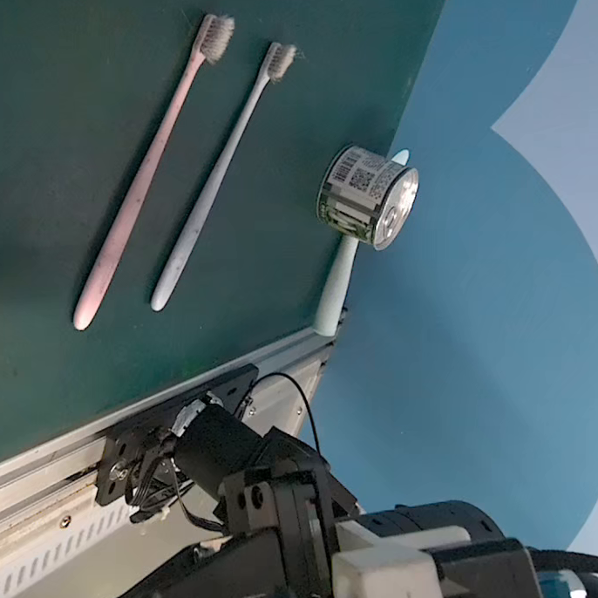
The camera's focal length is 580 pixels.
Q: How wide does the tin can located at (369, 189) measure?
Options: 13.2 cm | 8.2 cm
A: 8.2 cm
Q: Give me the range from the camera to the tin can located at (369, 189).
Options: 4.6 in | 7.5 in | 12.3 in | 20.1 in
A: 20.1 in
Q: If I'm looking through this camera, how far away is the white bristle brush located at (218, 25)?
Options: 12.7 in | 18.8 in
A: 12.7 in
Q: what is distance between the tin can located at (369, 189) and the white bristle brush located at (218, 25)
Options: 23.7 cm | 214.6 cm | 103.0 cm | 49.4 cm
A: 23.7 cm
